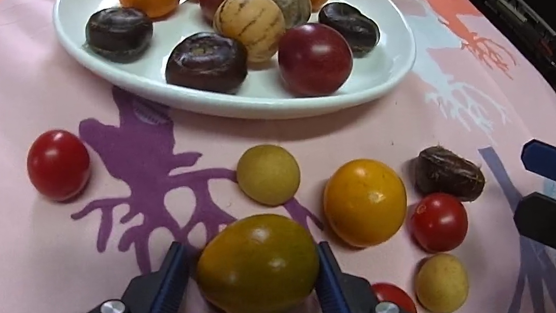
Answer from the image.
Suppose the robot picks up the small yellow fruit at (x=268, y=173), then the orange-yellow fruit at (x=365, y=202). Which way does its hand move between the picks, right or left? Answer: right
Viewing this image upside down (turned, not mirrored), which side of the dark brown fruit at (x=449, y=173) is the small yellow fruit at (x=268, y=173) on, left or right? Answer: right
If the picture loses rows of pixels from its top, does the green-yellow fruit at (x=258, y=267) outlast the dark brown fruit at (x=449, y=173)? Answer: yes
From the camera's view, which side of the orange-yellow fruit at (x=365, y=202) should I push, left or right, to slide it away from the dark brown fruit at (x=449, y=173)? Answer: right
